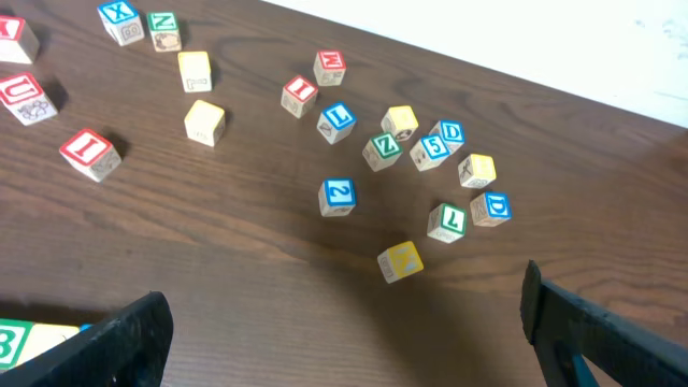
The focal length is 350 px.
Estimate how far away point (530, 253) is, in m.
0.42
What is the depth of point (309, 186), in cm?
38.2
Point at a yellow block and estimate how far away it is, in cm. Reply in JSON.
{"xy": [400, 260], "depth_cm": 34.1}
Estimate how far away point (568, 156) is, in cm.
51.3
